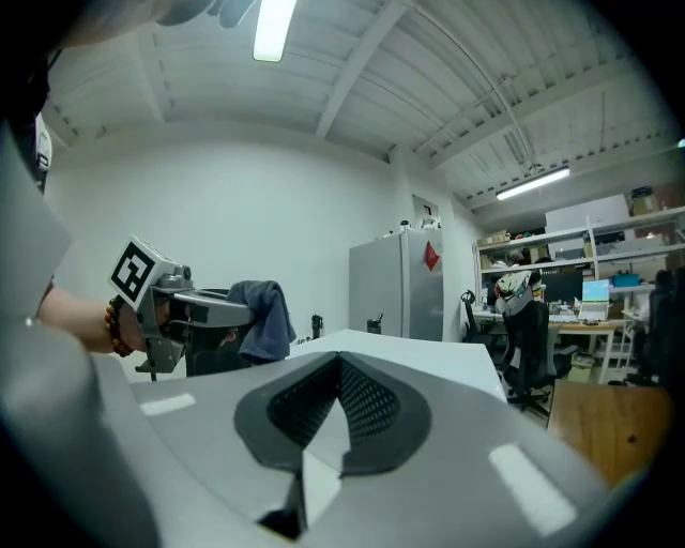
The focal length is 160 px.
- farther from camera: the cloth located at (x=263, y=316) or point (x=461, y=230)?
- Point (x=461, y=230) is more distant.
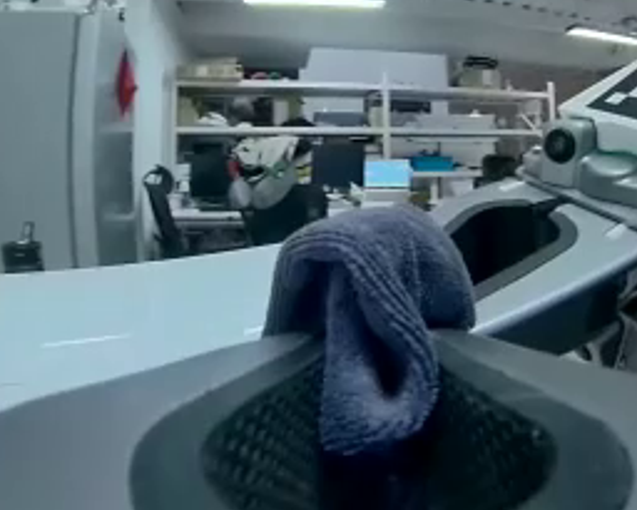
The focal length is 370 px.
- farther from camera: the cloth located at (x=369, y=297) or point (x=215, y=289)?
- Point (x=215, y=289) is more distant.
